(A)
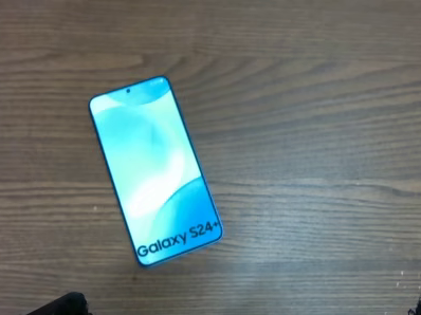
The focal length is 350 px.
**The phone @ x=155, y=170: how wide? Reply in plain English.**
Close to 7.4 cm.

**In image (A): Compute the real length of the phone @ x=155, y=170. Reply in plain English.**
Roughly 15.4 cm at its longest.

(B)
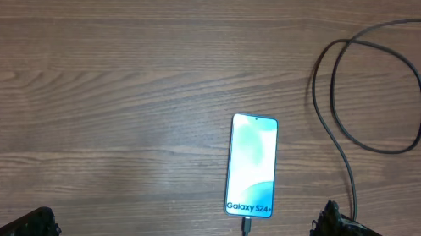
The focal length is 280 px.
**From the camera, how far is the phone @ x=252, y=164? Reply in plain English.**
That's 43.5 cm.

